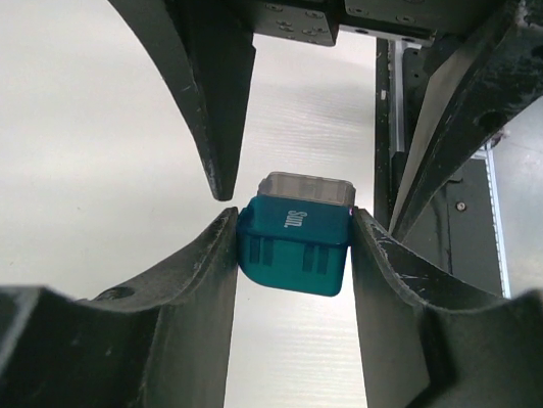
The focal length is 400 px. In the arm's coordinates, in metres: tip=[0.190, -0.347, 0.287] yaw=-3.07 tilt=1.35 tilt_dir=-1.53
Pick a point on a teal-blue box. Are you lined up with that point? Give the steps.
Teal-blue box: pixel (293, 240)
Going straight down, the gripper lands at: (297, 217)
Gap right in the image: about -0.002 m
Gap up in the image: about -0.012 m
Image right, in the arm's axes = (cos(yaw), sin(yaw)) = (cos(-3.07), sin(-3.07)) = (-0.997, -0.072)
Image up, in the arm's axes = (-sin(yaw), cos(yaw)) = (0.072, -0.997)
Move = gap right * image right + gap up * image up = -0.002 * (-0.997, -0.072) + (-0.012) * (0.072, -0.997) = (0.001, 0.012) m
Target = tip + move = (0.190, -0.347) + (0.001, 0.012) = (0.191, -0.335) m
Length of the move = sqrt(0.001^2 + 0.012^2) = 0.012 m
Lined up (within 0.02 m)? 0.012 < 0.02, so yes
